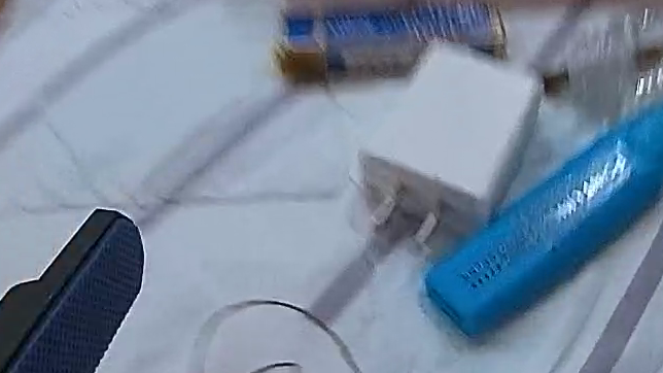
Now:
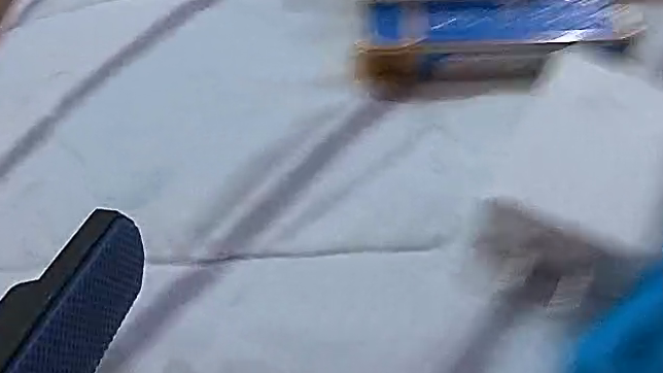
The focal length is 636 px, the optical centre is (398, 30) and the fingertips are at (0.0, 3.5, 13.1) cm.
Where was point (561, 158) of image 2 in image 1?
[422, 125]
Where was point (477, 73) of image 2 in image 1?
[375, 65]
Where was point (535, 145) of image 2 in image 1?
[405, 119]
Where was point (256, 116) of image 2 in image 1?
[195, 101]
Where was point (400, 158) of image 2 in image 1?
[306, 130]
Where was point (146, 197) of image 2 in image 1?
[107, 161]
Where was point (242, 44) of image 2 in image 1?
[187, 49]
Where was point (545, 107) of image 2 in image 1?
[416, 90]
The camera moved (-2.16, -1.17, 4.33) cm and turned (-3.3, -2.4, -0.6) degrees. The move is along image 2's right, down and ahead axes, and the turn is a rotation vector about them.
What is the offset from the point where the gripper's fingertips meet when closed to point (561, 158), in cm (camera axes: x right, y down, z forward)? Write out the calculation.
Same point in image 1: (422, 125)
Lens distortion: small
Without the rotation = (422, 125) rotated by (3.3, 2.4, 0.6) degrees = (448, 88)
Disparity in x = 448 - 561 = -113 px
Pixels from centre = 448 - 398 = 50 px
Depth = (focal length * move right - pixels from centre * move ahead) / disparity = (636 * (-2.16) - 50 * 4.33) / (-113) = (-1373.76 - 216.5) / (-113) = -1590.26 / (-113) = 14.1 cm
Right of the camera: about 3.8 cm
Down from the camera: about 2.9 cm
From the fingertips = (right, down, depth) - fingertips = (3.8, 2.9, 14.1) - (0.0, 3.5, 13.1) = (3.8, -0.6, 1.0) cm
If I closed now, would that point be between the fingertips? maybe
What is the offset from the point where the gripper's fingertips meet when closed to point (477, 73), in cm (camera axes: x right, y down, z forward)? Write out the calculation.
Same point in image 1: (375, 65)
Lens distortion: small
Without the rotation = (375, 65) rotated by (3.3, 2.4, 0.6) degrees = (401, 28)
Disparity in x = 401 - 477 = -76 px
Pixels from centre = 401 - 398 = 3 px
Depth = (focal length * move right - pixels from centre * move ahead) / disparity = (636 * (-2.16) - 3 * 4.33) / (-76) = (-1373.76 - 12.99) / (-76) = -1386.75 / (-76) = 18.2 cm
Right of the camera = (x - centre x) * depth / focal length = (477 - 398) * 18.2 / 636 = 2.3 cm
Down from the camera = (y - centre y) * depth / focal length = (73 - 30) * 18.2 / 636 = 1.2 cm
From the fingertips = (right, down, depth) - fingertips = (2.3, 1.2, 18.2) - (0.0, 3.5, 13.1) = (2.3, -2.3, 5.1) cm
If I closed now, would that point be between the fingertips? no
